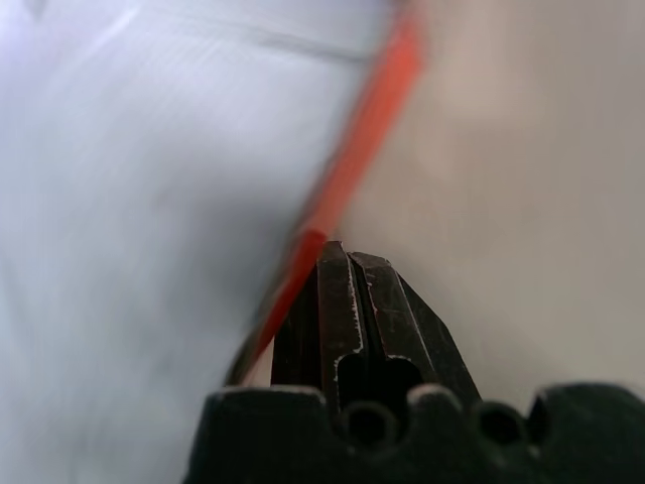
Need depth of the surface at (303, 297) from the camera. Roughly is fine.
Answer: Approx. 73 mm.
Is the surface at (506, 404) at less than 100 mm from the camera? Reply YES or NO.
Answer: YES.
depth of the surface at (409, 344)
Roughly is fine.
Answer: Approx. 63 mm.
From this vantage point, how far off is the surface at (222, 403)? Roughly is fine.
Answer: Approx. 55 mm.
distance from the surface at (303, 297) to the surface at (506, 404)? Roughly is fine.
Answer: Approx. 36 mm.
